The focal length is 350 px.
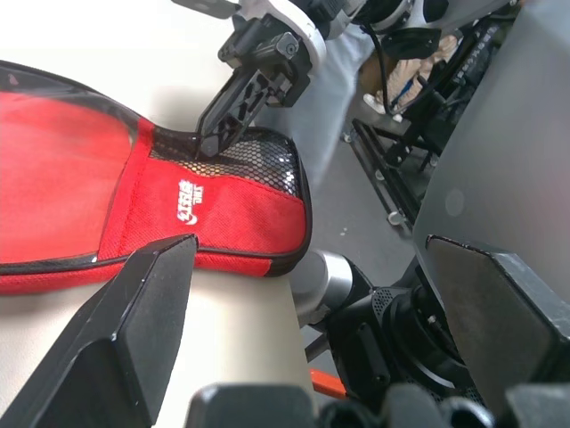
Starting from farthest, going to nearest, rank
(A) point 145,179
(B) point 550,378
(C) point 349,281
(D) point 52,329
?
(C) point 349,281 > (A) point 145,179 > (D) point 52,329 > (B) point 550,378

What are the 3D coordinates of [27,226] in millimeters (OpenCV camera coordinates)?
(-129, 5, 177)

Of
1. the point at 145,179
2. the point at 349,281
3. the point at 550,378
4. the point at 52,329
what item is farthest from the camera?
the point at 349,281

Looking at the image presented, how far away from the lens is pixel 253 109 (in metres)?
0.254

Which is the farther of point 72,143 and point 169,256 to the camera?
point 72,143

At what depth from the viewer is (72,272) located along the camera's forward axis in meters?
0.167

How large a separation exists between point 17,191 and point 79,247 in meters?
0.051

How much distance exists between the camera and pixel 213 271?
0.655 feet

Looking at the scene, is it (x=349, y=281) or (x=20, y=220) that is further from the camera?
(x=349, y=281)

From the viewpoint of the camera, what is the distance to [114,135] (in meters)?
0.240

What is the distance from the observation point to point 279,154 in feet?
0.900

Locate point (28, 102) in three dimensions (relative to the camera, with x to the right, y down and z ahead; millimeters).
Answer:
(-167, -76, 231)

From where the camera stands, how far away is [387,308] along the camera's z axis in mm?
340

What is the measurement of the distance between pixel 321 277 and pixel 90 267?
272 millimetres

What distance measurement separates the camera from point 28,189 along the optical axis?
193 mm

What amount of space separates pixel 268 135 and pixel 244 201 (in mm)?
85

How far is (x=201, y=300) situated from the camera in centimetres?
18.3

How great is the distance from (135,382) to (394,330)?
0.295 metres

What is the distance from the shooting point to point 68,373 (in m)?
0.054

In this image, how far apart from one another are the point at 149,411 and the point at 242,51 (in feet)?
0.725

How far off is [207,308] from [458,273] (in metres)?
0.128

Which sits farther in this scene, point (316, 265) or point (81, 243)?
point (316, 265)

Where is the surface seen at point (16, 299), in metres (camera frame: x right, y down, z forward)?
(-0.118, 0.037, 0.156)
